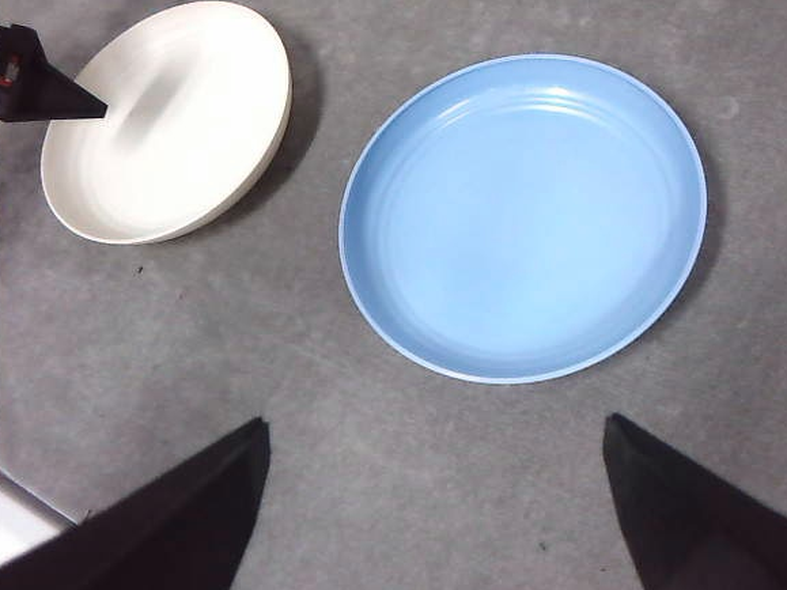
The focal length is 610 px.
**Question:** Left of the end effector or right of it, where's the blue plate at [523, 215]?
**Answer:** Right.

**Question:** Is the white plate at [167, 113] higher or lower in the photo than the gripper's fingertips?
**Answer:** Higher.

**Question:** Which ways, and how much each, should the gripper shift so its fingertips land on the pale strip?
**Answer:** 10.3 inches left, then 7.7 inches down, then 7.8 inches forward.

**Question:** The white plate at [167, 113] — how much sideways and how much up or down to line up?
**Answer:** 7.9 inches left, then 1.1 inches up.

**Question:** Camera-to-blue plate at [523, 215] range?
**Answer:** 14.0 inches.

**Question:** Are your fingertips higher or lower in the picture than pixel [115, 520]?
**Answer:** Higher.

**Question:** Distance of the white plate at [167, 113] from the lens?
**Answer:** 18.2 inches.

